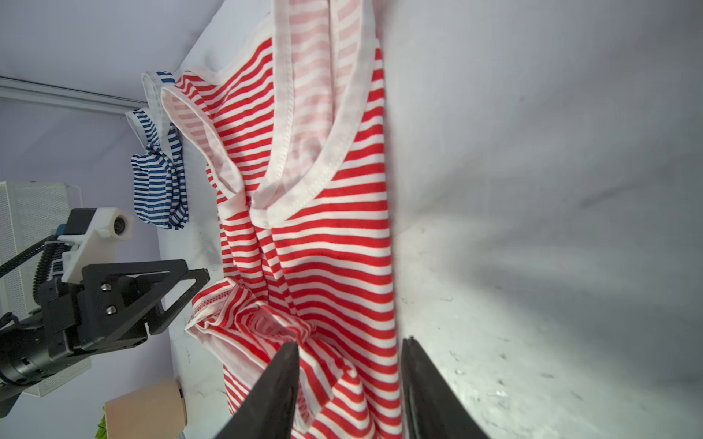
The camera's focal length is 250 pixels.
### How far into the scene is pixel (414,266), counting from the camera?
~12.6 centimeters

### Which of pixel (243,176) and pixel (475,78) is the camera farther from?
pixel (243,176)

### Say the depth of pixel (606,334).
~8.1 centimeters

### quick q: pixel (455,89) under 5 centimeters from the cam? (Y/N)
N

